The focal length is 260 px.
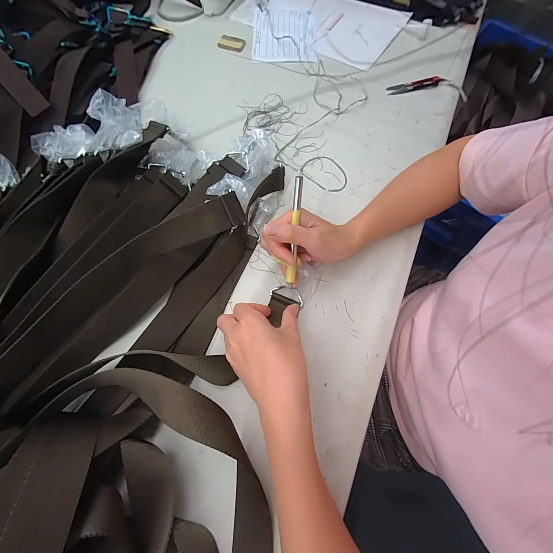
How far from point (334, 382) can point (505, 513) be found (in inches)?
6.44

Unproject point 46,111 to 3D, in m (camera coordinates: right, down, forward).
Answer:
(-0.382, -0.274, 0.430)

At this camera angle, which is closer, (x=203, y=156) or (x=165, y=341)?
(x=165, y=341)

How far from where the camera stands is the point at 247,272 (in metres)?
0.373

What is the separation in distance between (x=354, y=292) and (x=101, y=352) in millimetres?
329

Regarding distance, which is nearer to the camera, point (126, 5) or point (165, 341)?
point (165, 341)

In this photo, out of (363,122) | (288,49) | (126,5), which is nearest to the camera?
(363,122)

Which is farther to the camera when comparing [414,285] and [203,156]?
[414,285]

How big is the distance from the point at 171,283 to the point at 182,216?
94 mm

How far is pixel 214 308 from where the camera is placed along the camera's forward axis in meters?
0.350

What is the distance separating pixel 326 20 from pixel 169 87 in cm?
43.4

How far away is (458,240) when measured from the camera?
2.802ft

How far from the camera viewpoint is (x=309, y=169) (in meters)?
0.448

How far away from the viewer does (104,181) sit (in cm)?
36.1

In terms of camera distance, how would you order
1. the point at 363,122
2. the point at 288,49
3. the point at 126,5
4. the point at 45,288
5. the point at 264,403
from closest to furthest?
the point at 264,403
the point at 45,288
the point at 363,122
the point at 288,49
the point at 126,5

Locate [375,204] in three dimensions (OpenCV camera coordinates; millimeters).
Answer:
(136, -98, 353)

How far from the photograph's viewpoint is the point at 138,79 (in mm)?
517

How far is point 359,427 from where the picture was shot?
0.963ft

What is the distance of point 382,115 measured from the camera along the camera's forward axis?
19.57 inches

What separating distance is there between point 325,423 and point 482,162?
1.192 feet

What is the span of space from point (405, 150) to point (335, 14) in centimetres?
46.2

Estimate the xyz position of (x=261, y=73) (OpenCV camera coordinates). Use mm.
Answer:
(-31, -427, 543)

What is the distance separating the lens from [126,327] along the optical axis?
0.327 meters
